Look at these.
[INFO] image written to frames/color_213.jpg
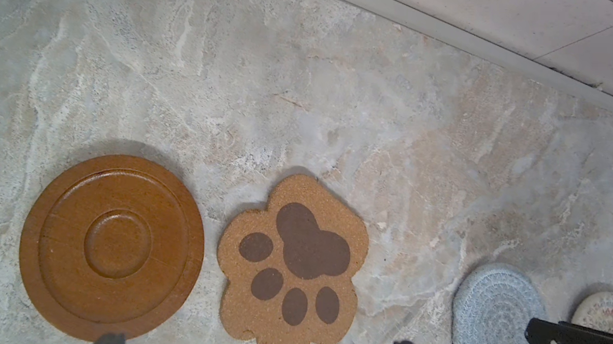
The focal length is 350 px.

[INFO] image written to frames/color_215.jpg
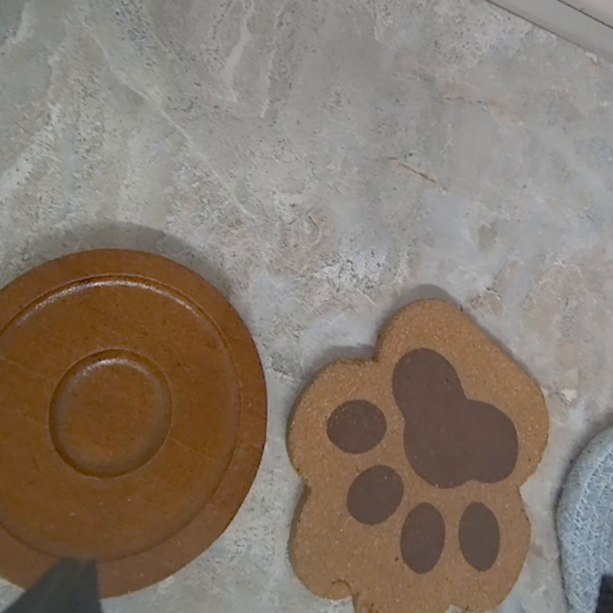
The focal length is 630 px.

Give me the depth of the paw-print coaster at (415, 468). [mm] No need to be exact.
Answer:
262 millimetres.
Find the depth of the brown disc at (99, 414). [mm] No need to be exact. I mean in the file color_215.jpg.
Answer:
222 millimetres.
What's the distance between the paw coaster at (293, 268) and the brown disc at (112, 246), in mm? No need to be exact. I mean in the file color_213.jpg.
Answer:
126 millimetres.
